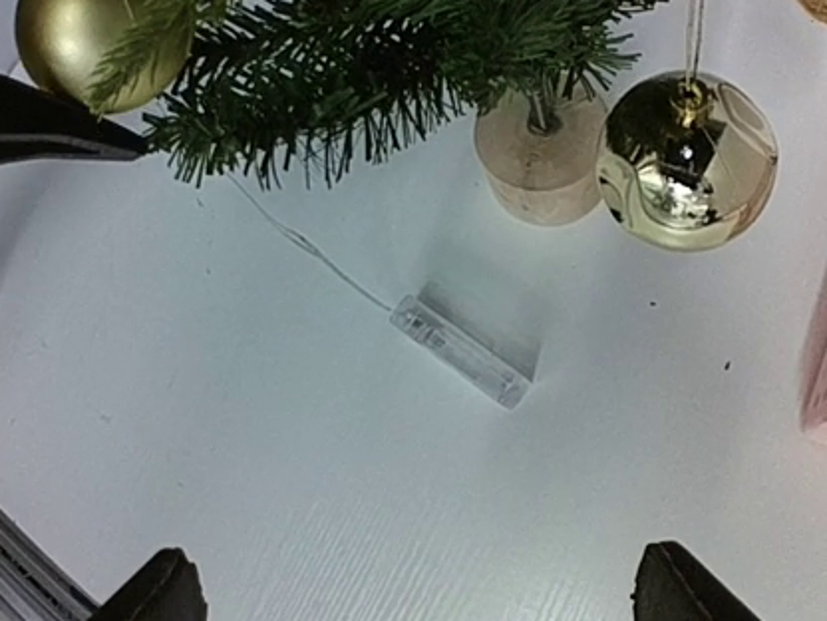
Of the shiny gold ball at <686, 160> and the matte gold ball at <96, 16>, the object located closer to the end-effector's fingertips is the shiny gold ball.
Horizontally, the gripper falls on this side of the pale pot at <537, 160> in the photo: left
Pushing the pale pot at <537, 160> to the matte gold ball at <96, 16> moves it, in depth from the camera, closer
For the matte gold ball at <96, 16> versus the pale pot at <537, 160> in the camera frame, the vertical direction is up.
